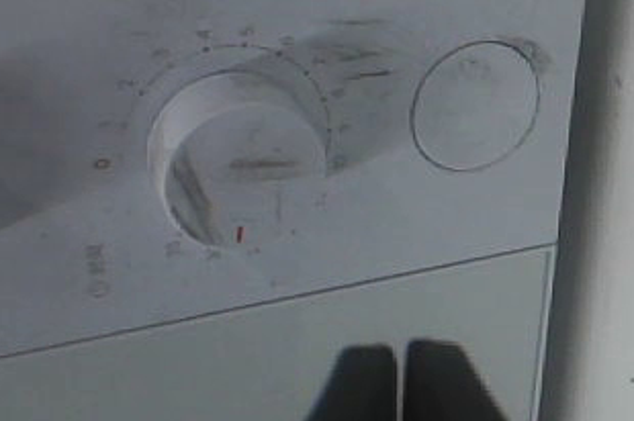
Query: After a left-right mirror of this image, would the round button at (477, 101) sit in the right or left half?
1. right
2. left
Result: 2
Query: Turning the camera which way, left or right, would fail to move the round button at (477, 101) toward the centre of the frame?
1. left
2. right
Result: 1
